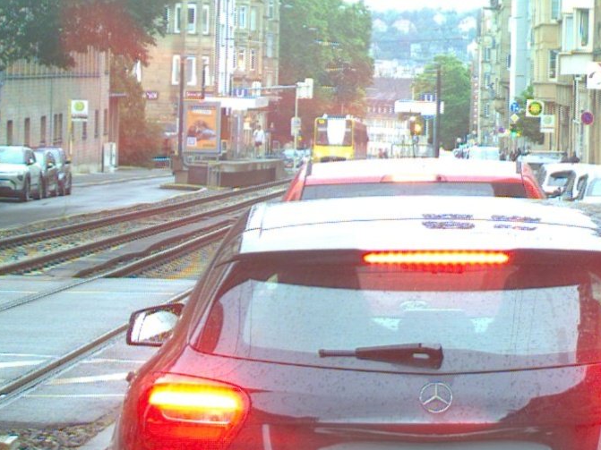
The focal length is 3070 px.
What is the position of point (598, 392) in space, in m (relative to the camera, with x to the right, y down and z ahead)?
(0.74, 0.41, 7.58)

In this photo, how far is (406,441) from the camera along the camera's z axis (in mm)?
7567

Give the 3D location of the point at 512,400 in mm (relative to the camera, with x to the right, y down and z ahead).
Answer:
(524, 430, 7552)

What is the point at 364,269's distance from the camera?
299 inches

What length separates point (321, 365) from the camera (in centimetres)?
757

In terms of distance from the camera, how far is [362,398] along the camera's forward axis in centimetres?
757

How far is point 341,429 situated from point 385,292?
0.36 m

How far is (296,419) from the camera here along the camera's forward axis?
25.0 feet

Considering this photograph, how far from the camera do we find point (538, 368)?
760 cm

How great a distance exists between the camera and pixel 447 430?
7.54 m

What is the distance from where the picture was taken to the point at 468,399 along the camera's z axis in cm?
753

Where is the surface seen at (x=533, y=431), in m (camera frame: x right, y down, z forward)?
(0.57, 0.51, 7.55)

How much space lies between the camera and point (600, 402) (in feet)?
24.9
